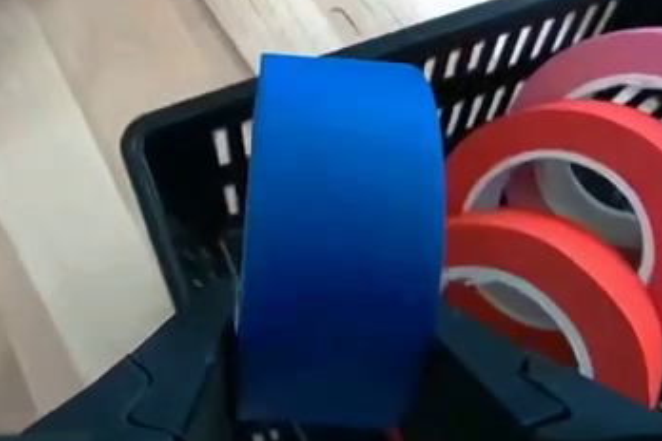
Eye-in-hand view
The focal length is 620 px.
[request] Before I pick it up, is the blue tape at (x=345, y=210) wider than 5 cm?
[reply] no
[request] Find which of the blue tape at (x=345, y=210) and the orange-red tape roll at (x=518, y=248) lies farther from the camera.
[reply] the orange-red tape roll
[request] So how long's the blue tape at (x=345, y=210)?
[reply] about 5.3 cm
